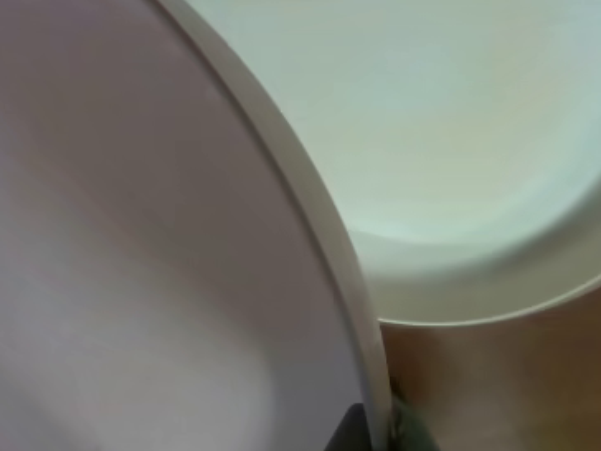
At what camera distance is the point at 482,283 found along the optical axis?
0.641ft

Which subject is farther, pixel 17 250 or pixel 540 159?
pixel 540 159

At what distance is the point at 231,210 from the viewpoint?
92mm

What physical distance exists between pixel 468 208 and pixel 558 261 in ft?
0.125

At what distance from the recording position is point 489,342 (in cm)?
22.7

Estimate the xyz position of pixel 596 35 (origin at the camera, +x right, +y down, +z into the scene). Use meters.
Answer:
(0.083, -0.053, 0.140)

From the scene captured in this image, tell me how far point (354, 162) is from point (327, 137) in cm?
1.3

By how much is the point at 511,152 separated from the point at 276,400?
11.4 cm

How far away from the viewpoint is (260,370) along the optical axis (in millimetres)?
101

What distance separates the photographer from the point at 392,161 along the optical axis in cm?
18.7

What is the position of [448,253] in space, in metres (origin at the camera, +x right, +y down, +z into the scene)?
(0.057, 0.011, 0.200)

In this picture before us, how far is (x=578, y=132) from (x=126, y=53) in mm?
134

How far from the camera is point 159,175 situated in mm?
93

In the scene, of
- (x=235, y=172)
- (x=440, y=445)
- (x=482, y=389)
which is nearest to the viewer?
(x=235, y=172)

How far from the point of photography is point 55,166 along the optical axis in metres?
0.098

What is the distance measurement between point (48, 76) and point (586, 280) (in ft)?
0.556

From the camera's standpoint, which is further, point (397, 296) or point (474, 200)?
point (397, 296)

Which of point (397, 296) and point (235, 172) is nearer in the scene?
point (235, 172)

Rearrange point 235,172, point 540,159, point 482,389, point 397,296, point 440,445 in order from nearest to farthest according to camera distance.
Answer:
point 235,172
point 540,159
point 397,296
point 482,389
point 440,445

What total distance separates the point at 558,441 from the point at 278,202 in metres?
0.240

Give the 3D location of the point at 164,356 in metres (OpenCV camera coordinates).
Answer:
(-0.025, 0.025, 0.106)

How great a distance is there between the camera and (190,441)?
0.114m

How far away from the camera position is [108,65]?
88 millimetres
